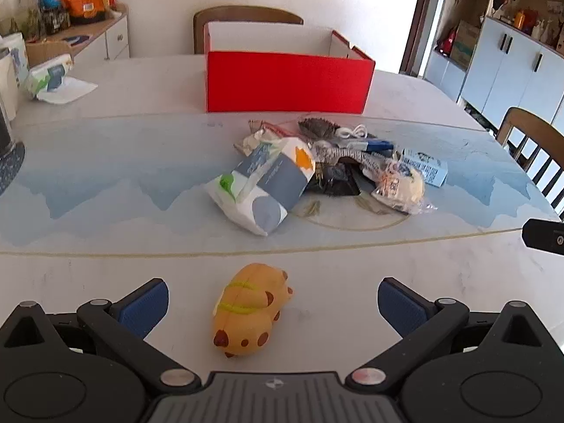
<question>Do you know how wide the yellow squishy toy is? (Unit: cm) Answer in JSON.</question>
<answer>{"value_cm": 4.4}</answer>
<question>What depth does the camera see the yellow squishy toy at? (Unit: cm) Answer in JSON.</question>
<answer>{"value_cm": 23.0}</answer>
